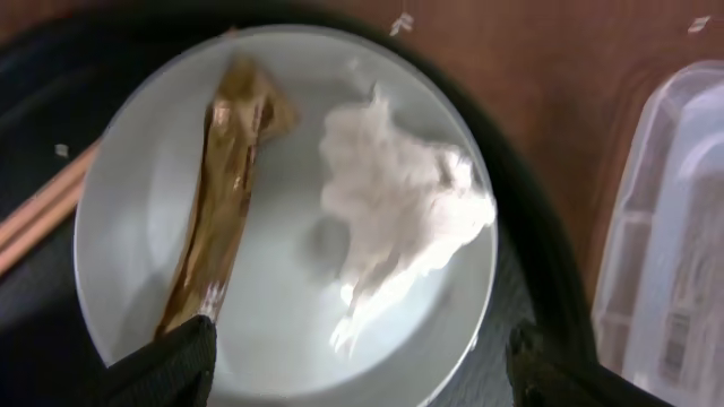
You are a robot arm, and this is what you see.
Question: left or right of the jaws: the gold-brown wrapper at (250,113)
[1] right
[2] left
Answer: [2]

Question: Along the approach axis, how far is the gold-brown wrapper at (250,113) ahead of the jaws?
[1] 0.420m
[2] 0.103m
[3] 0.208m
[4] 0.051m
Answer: [2]

